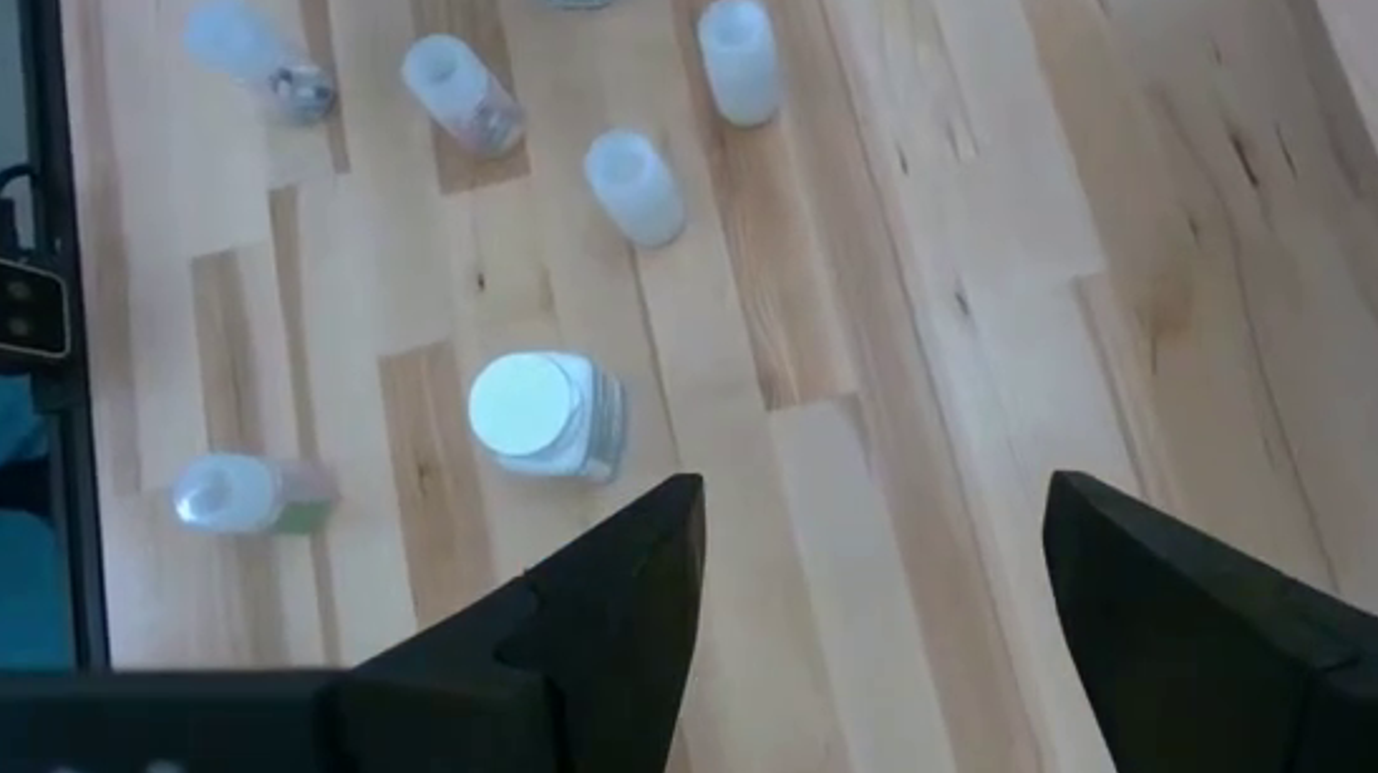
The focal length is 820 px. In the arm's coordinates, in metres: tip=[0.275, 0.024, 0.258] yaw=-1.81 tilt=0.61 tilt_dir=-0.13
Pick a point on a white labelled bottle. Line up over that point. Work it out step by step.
White labelled bottle: pixel (628, 172)
Spot straight below the gripper: (872, 560)
Error right in the picture ≈ -0.100 m
Error up in the picture ≈ 0.156 m
Picture right, in the arm's axes = (cos(yaw), sin(yaw)) = (cos(-1.81), sin(-1.81)) = (-0.237, -0.972)
Picture up, in the arm's axes = (-sin(yaw), cos(yaw)) = (0.972, -0.237)
Move = error right × picture right + error up × picture up = -0.100 × (-0.237, -0.972) + 0.156 × (0.972, -0.237) = (0.175, 0.060) m
Goal = tip + move = (0.275, 0.024) + (0.175, 0.060) = (0.450, 0.084) m
Length of the move = √(0.175² + 0.060²) = 0.185 m
Lined up already (within 0.02 m)? 0.185 ≥ 0.02, so no
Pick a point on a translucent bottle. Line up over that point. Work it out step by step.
Translucent bottle: pixel (230, 39)
Spot straight below the gripper: (872, 560)
Error right in the picture ≈ -0.284 m
Error up in the picture ≈ 0.223 m
Picture right, in the arm's axes = (cos(yaw), sin(yaw)) = (cos(-1.81), sin(-1.81)) = (-0.237, -0.972)
Picture up, in the arm's axes = (-sin(yaw), cos(yaw)) = (0.972, -0.237)
Move = error right × picture right + error up × picture up = -0.284 × (-0.237, -0.972) + 0.223 × (0.972, -0.237) = (0.284, 0.223) m
Goal = tip + move = (0.275, 0.024) + (0.284, 0.223) = (0.559, 0.247) m
Length of the move = √(0.284² + 0.223²) = 0.361 m
Lined up already (within 0.02 m)? 0.361 ≥ 0.02, so no
